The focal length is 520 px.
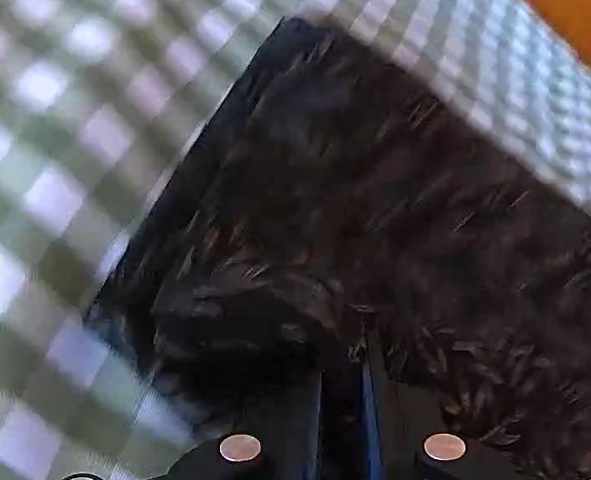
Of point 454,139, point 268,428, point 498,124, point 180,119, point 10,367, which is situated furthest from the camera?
point 498,124

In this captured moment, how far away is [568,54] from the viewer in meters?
0.42

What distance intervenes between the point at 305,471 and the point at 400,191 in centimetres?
14.4

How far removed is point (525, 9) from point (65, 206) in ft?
1.46

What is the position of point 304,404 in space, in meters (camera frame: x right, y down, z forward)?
(0.001, 0.030, 0.092)

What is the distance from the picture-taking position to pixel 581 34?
48.3cm

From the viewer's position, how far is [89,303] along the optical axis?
0.13 meters

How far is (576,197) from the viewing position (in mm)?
294

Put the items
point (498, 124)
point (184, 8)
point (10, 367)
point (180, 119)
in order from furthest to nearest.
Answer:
point (498, 124) > point (184, 8) > point (180, 119) > point (10, 367)

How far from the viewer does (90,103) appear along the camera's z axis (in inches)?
6.01

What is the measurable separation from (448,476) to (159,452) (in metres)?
0.08

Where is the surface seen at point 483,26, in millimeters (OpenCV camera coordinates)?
(140, -162, 352)

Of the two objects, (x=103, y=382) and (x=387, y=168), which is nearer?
(x=103, y=382)

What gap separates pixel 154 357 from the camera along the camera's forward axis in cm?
12.7

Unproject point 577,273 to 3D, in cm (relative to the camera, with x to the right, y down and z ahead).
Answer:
(14.3, 1.8, 23.7)

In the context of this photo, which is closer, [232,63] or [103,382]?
[103,382]

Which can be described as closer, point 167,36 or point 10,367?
point 10,367

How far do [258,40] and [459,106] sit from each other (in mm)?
123

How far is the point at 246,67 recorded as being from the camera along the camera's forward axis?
19.7cm

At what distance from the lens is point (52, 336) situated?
11.8cm

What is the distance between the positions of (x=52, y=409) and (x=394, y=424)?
0.262 feet

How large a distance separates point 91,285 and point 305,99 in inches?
4.46

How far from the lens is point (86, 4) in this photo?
170 mm
